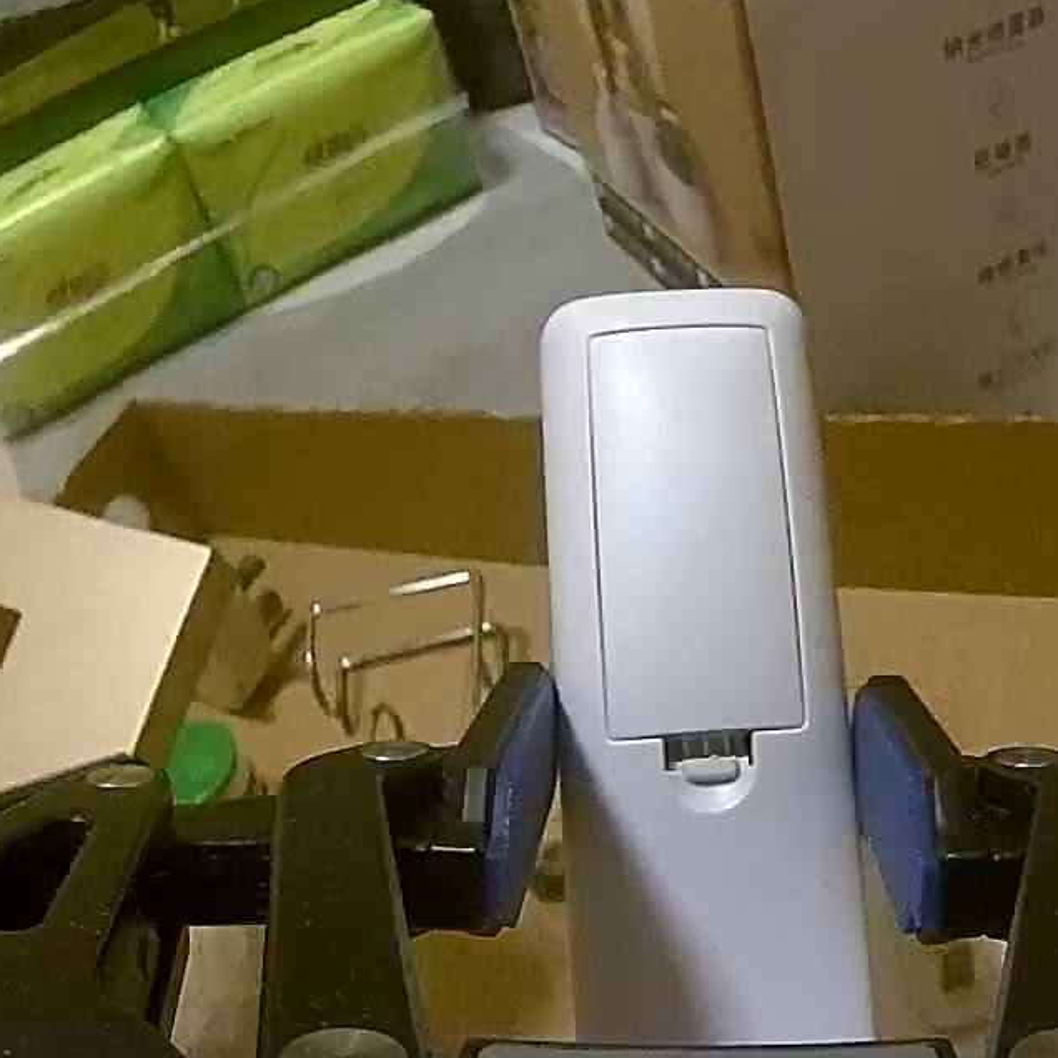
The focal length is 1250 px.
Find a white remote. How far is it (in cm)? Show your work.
Pixel: (694, 606)
Edges: (557, 680), (838, 661)
Size in the image = sqrt((838 - 557)^2 + (680 - 661)^2) = 282 px
Real size: about 3.2 cm
Depth = focal length * real size / size in the image = 1250 * 3.2 / 282 = 14.2 cm
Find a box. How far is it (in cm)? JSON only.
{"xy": [860, 50], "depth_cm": 26.7}
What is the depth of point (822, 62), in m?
0.26
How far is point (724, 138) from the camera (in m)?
0.28
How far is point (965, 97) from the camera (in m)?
0.29
